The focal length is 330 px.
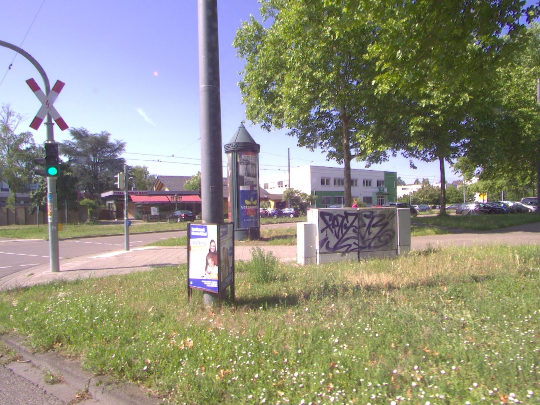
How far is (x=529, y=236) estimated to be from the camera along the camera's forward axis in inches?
539

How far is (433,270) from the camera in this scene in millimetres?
6782

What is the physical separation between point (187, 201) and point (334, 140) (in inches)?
1202

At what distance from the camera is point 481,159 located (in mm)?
20055

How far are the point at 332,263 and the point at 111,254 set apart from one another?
8098 millimetres

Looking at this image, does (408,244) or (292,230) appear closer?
(408,244)

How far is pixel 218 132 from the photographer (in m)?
4.67

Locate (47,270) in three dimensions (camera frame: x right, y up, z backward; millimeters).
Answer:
(-5755, -1702, -8891)

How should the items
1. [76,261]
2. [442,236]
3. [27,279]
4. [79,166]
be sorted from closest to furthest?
[27,279] → [76,261] → [442,236] → [79,166]

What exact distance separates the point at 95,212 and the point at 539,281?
185ft

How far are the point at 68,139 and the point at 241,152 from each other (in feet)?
208

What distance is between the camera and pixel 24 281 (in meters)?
7.63

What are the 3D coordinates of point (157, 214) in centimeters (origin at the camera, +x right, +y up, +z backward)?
(-1475, -159, -4454)

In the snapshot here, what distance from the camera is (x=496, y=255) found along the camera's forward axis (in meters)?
8.26

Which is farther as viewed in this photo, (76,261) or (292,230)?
(292,230)

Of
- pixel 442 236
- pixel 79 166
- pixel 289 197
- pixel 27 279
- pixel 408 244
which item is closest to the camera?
pixel 27 279

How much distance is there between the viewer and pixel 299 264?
8.74m

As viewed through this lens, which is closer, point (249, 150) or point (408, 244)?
point (408, 244)

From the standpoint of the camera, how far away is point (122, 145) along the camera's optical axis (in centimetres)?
7303

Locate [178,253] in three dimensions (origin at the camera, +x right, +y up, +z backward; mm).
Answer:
(-3257, -1739, -11948)

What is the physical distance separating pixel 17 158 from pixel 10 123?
4343mm

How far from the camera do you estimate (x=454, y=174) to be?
3382cm

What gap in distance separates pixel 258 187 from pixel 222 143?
36.9 feet
